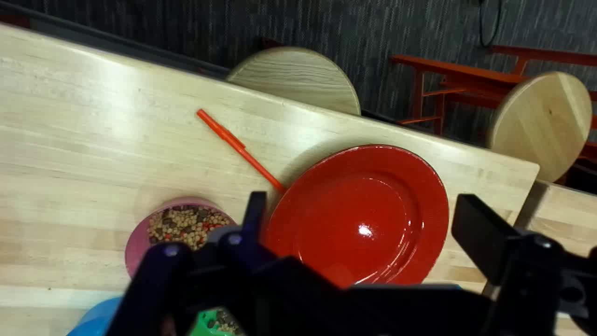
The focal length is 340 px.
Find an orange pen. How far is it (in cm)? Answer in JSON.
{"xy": [240, 149], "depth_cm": 37.8}
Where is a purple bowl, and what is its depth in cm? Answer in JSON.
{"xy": [138, 242], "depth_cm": 36.2}
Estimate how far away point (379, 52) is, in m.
1.382
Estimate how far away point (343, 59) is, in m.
1.350
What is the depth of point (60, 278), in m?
0.372
